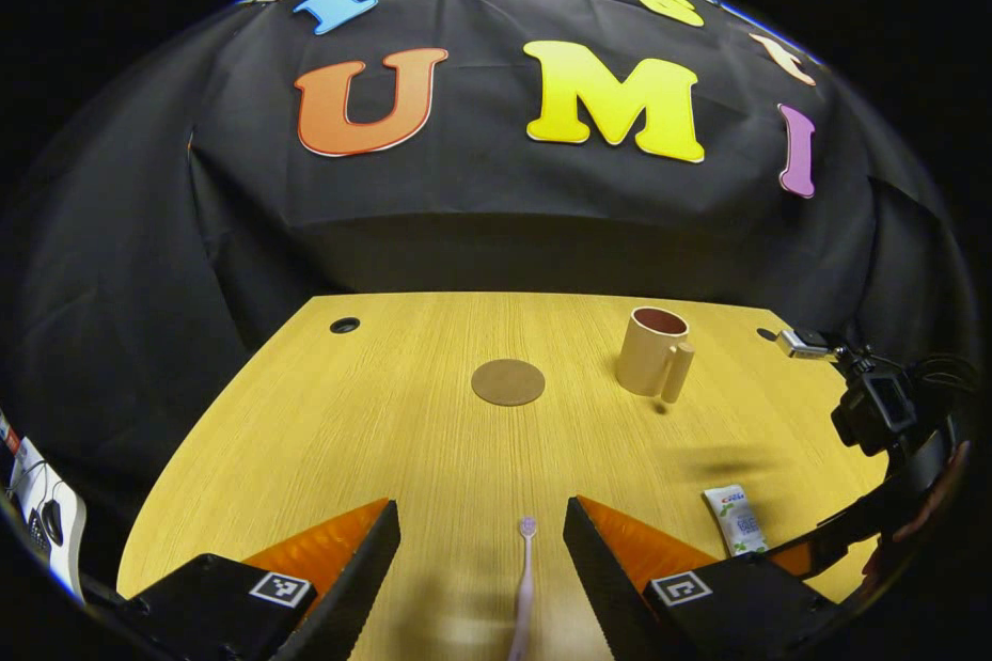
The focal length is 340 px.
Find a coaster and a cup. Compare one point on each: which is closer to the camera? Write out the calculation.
Coaster: pixel (506, 383), depth ≈ 43.9 cm
Cup: pixel (652, 351), depth ≈ 37.8 cm
Compare the depths: 37.8 < 43.9
Closer: cup
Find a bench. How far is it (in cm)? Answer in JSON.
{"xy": [321, 427], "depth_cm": 35.9}
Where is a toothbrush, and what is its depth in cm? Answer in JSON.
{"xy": [523, 603], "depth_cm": 19.9}
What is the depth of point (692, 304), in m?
0.703
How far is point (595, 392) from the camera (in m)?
0.427
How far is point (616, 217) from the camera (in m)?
0.595
